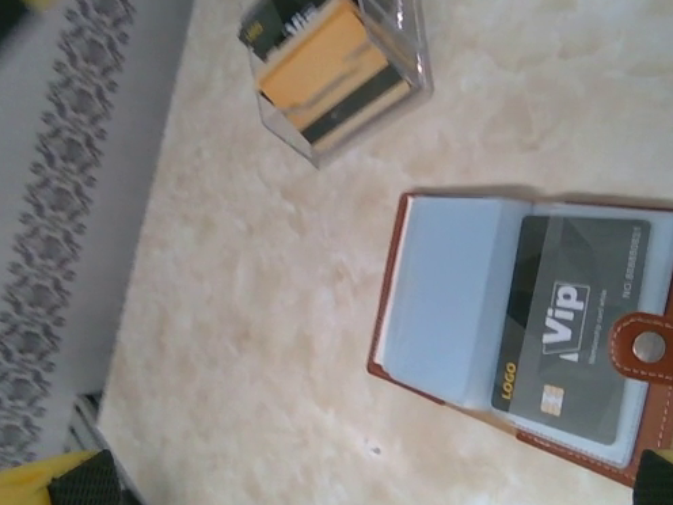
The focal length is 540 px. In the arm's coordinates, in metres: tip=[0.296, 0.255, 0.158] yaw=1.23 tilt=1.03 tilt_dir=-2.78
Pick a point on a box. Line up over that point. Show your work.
Box: at (335, 59)
Where the gripper would land: (670, 445)
Offset right in the image ≈ -0.133 m
Offset up in the image ≈ 0.208 m
Image right, in the arm's axes = (cos(yaw), sin(yaw)) = (cos(1.23), sin(1.23)) = (0.334, 0.942)
Image up, in the arm's axes = (-sin(yaw), cos(yaw)) = (-0.942, 0.334)
Move = offset right * image right + offset up * image up = -0.133 * (0.334, 0.942) + 0.208 * (-0.942, 0.334) = (-0.240, -0.056) m
Goal = tip + move = (0.296, 0.255) + (-0.240, -0.056) = (0.056, 0.199) m
Length of the move = sqrt((-0.240)^2 + (-0.056)^2) = 0.246 m
Lined up before the move (within 0.02 m)? 0.246 >= 0.02, so no
